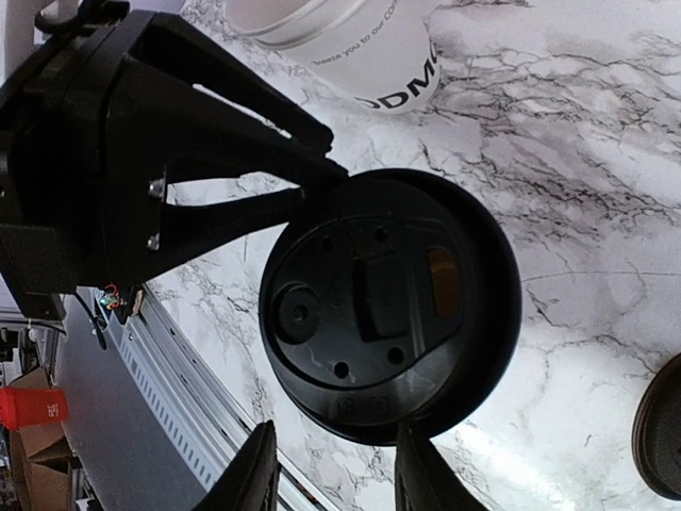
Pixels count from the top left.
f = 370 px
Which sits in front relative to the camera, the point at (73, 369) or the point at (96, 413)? The point at (96, 413).
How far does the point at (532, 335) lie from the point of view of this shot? 177 millimeters.
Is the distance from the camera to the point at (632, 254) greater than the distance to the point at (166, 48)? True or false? True.
